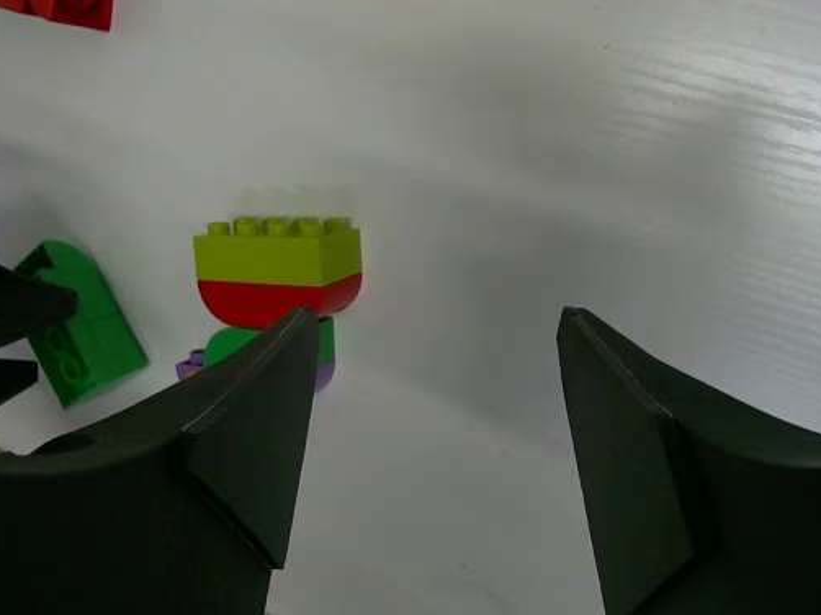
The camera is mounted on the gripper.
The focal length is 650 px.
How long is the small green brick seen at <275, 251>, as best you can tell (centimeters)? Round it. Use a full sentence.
From one end to the other, the small green brick seen at <275, 251> is roughly 7 cm.
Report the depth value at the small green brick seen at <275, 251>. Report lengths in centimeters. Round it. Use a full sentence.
Looking through the camera, the small green brick seen at <275, 251> is about 26 cm away.
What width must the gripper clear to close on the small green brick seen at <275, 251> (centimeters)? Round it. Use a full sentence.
The width across the small green brick seen at <275, 251> works out to 3 cm.
